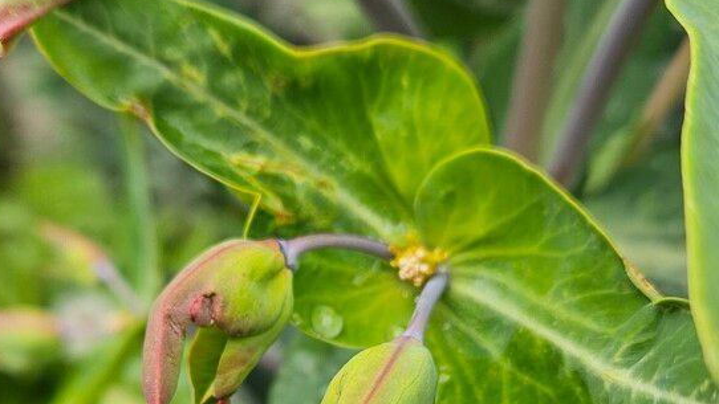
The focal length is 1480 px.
Operator: Quick one: depth of the curved stem at [332, 244], in centimeters?
Robot: 17.1
Operator: How far does the spot at [220, 399] lie from the point of view of this shot, in centimeters?
Robot: 16.1
Operator: Is the spot at [434, 107] out past 10 cm from the camera?
Robot: yes
Operator: How far apart are the spot at [254, 113] and the curved stem at [332, 244] in real space, point to point, in centimeters?
Robot: 2.5
Operator: Say the depth of the spot at [361, 288]. I need it in centimeters.
Robot: 18.6
Operator: Tell me the distance between the spot at [361, 288] and the spot at [434, 107]. I need it in centimeters.
Robot: 2.4
